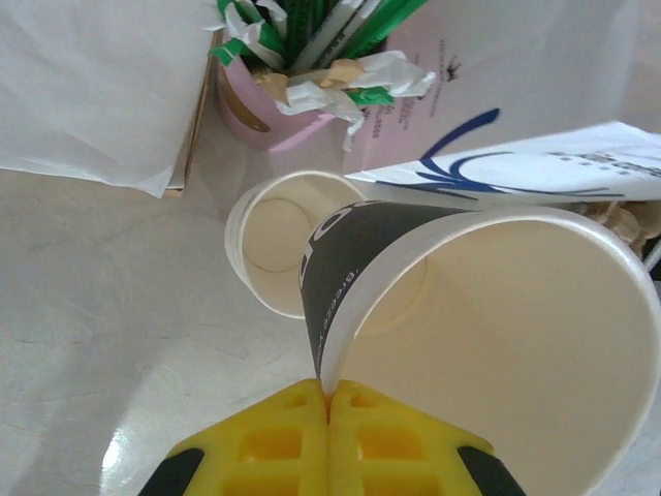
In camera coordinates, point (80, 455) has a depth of 0.369 m.
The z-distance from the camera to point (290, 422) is 0.071 m.
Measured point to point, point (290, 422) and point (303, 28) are 0.287 m apart.
